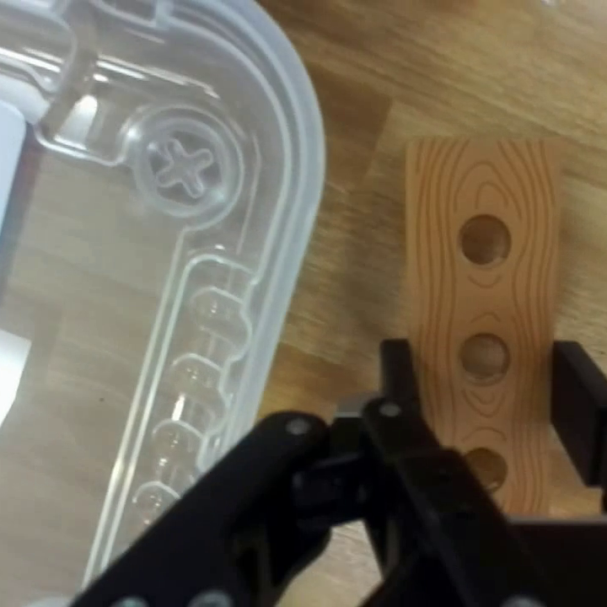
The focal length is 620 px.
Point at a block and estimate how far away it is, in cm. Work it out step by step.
Position in the image: (486, 298)
Edges: (406, 325), (553, 325)
Size in pixels = 553 − 406 = 147 px
Physical size ≈ 3.9 cm
Depth = focal length × physical size / size in pixels = 620 × 3.9 / 147 = 16.4 cm
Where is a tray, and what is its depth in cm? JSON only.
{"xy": [300, 194], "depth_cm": 17.8}
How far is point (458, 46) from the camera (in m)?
0.174
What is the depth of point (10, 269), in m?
0.181
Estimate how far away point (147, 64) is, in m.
0.171
